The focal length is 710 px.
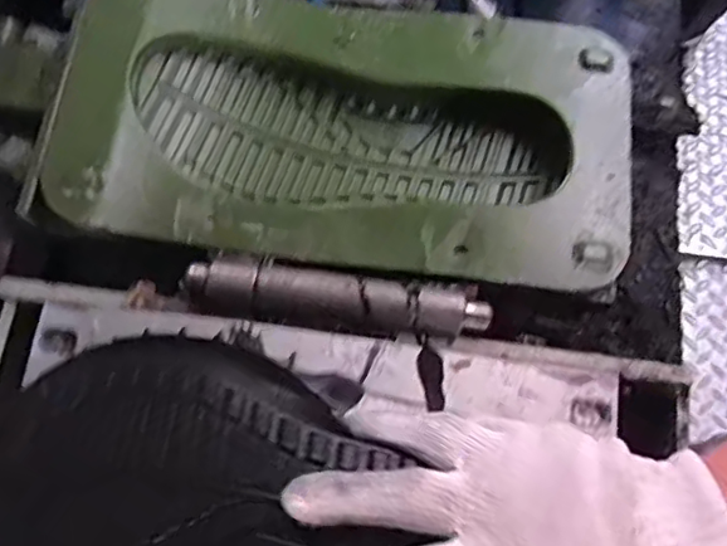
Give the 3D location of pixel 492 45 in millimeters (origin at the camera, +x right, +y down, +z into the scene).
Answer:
(79, -139, 428)

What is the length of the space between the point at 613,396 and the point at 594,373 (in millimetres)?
15

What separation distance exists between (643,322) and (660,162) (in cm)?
13.6

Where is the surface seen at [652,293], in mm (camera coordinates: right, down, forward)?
(224, 15, 557)

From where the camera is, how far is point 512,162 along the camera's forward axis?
1.431 ft

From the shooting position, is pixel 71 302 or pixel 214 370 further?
pixel 71 302

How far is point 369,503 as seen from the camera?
0.283m

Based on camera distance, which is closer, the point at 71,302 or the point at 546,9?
the point at 71,302

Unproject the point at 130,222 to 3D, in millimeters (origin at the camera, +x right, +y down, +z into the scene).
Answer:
(-126, -28, 383)

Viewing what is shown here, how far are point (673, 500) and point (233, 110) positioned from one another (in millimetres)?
314

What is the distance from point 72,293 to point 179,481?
130 millimetres

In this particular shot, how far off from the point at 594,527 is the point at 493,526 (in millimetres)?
36

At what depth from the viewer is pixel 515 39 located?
0.429 meters

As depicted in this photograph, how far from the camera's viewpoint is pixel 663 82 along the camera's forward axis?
0.609 m

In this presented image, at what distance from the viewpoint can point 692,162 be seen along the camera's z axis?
1.261 meters

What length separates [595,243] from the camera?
395 millimetres

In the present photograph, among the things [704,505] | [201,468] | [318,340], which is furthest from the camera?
[318,340]

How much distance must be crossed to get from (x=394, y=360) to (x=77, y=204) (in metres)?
0.188

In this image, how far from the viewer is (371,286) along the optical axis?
0.376 meters

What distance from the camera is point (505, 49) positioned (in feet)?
1.403

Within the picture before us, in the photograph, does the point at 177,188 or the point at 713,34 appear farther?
the point at 713,34

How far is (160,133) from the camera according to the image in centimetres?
42.0

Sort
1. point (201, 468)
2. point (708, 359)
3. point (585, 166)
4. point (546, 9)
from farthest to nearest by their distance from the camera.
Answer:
point (708, 359) → point (546, 9) → point (585, 166) → point (201, 468)
